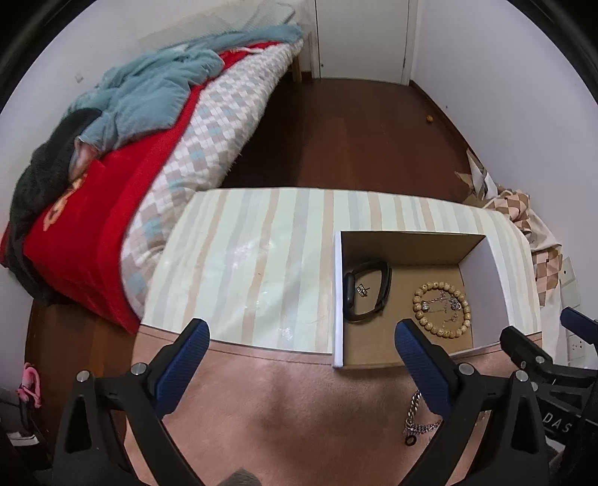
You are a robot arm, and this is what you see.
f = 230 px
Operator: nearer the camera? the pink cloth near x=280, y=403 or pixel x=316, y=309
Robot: The pink cloth near x=280, y=403.
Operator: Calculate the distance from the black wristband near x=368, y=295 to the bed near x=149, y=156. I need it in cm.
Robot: 43.7 cm.
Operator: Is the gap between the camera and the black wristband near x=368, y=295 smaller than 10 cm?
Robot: No.
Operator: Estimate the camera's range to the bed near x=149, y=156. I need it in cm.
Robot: 33.6 cm.
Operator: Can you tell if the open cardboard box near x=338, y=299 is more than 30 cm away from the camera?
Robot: No.
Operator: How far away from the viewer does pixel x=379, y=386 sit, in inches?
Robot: 7.6 in.
